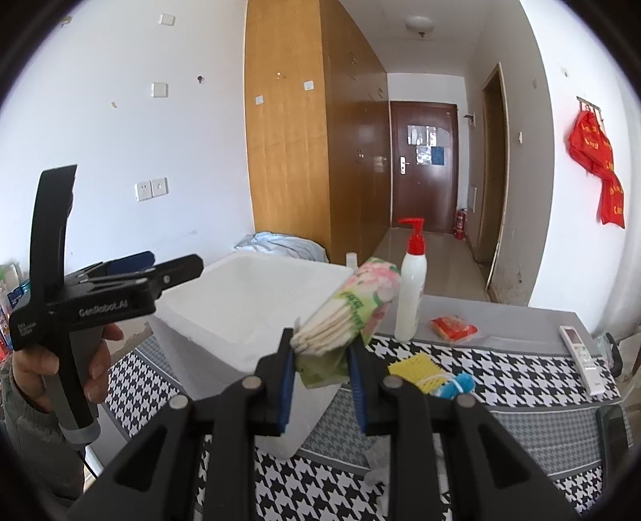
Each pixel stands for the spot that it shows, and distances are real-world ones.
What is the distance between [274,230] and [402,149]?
269.5 centimetres

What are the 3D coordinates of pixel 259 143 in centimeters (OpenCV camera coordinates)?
(-40.6, -85.2, 141.9)

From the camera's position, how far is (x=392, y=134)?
3.181 meters

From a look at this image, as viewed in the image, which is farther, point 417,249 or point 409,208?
point 409,208

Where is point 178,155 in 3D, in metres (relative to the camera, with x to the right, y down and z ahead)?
(-0.743, -0.611, 1.011)

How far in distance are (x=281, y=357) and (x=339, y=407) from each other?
234mm

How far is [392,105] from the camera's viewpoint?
2965 millimetres

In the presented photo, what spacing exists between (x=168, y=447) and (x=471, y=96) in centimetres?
378.5

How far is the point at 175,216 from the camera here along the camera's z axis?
109.1cm

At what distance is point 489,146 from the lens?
1.847 meters

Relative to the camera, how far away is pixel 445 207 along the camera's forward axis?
10.885 feet

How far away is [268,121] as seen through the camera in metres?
1.330

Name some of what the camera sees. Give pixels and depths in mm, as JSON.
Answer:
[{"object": "white foam box", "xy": [240, 309], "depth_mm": 337}, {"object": "floral tissue pack", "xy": [349, 317], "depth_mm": 107}]

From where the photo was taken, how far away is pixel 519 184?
119.9 centimetres

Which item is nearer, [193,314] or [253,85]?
[193,314]

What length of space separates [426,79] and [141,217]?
3934 millimetres

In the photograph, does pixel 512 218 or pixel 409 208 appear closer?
pixel 512 218

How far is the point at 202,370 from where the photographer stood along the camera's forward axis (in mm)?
181
